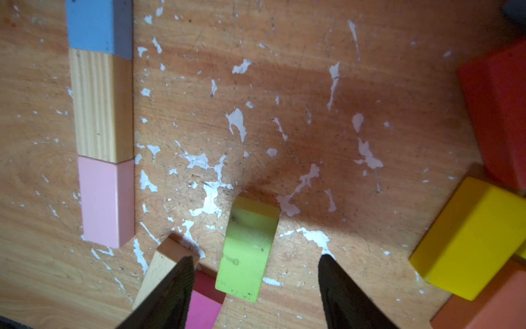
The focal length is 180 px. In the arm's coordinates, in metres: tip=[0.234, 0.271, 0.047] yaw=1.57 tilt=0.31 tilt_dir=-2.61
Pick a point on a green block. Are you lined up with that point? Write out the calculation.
Green block: pixel (254, 217)
Going straight down, the gripper lands at: (263, 242)
Offset right in the picture ≈ -0.006 m
Offset up in the picture ≈ 0.015 m
Picture right, in the arm's axes = (cos(yaw), sin(yaw)) = (cos(1.57), sin(1.57)) = (0.001, 1.000)
Picture up, in the arm's axes = (-sin(yaw), cos(yaw)) = (-1.000, 0.001)
Move = offset right × picture right + offset up × picture up = -0.006 × (0.001, 1.000) + 0.015 × (-1.000, 0.001) = (-0.015, -0.006) m
Target = tip + move = (0.234, 0.271) + (-0.015, -0.006) = (0.219, 0.265) m
Distance to move = √((-0.015)² + (-0.006)²) = 0.016 m
Lined up (within 0.02 m)? 0.016 < 0.02, so yes
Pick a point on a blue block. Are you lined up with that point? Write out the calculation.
Blue block: pixel (99, 19)
Going straight down, the gripper lands at: (263, 242)
Offset right in the picture ≈ -0.092 m
Offset up in the picture ≈ 0.118 m
Picture right, in the arm's axes = (cos(yaw), sin(yaw)) = (cos(1.57), sin(1.57)) = (0.001, 1.000)
Picture up, in the arm's axes = (-sin(yaw), cos(yaw)) = (-1.000, 0.001)
Move = offset right × picture right + offset up × picture up = -0.092 × (0.001, 1.000) + 0.118 × (-1.000, 0.001) = (-0.118, -0.092) m
Target = tip + move = (0.234, 0.271) + (-0.118, -0.092) = (0.116, 0.179) m
Distance to move = √((-0.118)² + (-0.092)²) = 0.150 m
Lined up (within 0.02 m)? 0.150 ≥ 0.02, so no
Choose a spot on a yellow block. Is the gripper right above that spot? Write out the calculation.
Yellow block: pixel (475, 235)
Going straight down, the gripper lands at: (263, 242)
Offset right in the picture ≈ 0.110 m
Offset up in the picture ≈ 0.015 m
Picture right, in the arm's axes = (cos(yaw), sin(yaw)) = (cos(1.57), sin(1.57)) = (0.001, 1.000)
Picture up, in the arm's axes = (-sin(yaw), cos(yaw)) = (-1.000, 0.001)
Move = offset right × picture right + offset up × picture up = 0.110 × (0.001, 1.000) + 0.015 × (-1.000, 0.001) = (-0.015, 0.110) m
Target = tip + move = (0.234, 0.271) + (-0.015, 0.110) = (0.219, 0.381) m
Distance to move = √((-0.015)² + 0.110²) = 0.111 m
Lined up (within 0.02 m)? 0.111 ≥ 0.02, so no
